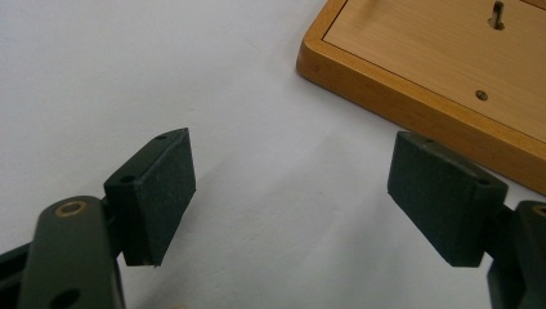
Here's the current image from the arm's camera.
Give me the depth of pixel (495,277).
2.4 inches

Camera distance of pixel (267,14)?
6.6 inches

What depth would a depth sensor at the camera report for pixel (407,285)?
4.2 inches

